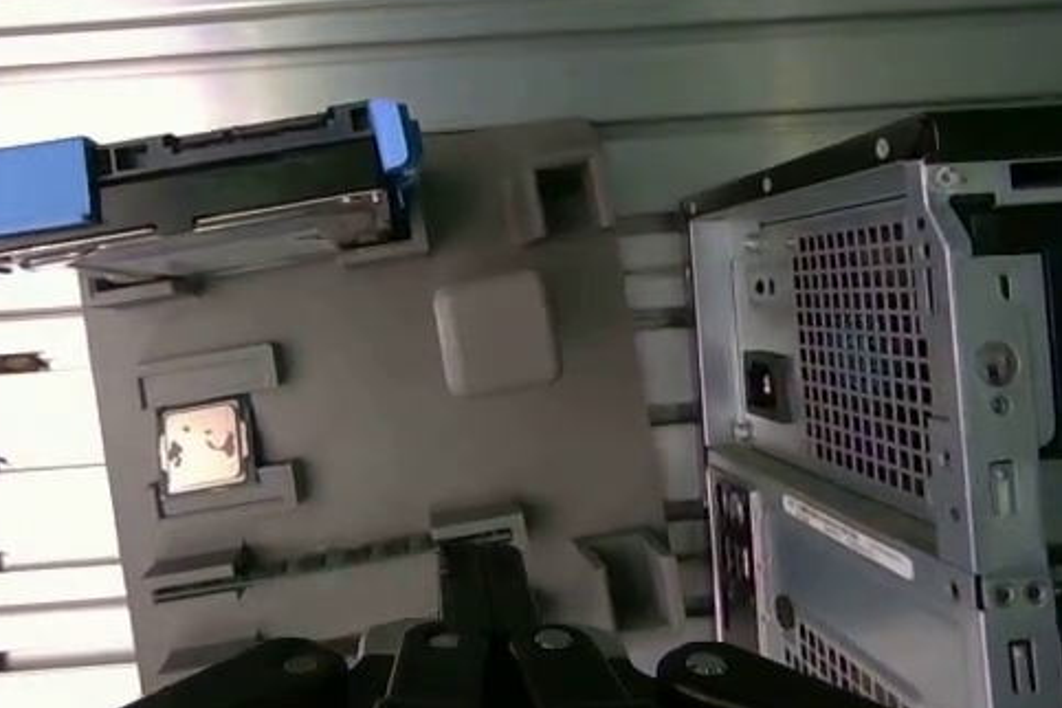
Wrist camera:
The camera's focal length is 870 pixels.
The breadth of the processor chip is about 1.4 inches.
Relative to the camera, the processor chip sits at a depth of 13.3 inches.
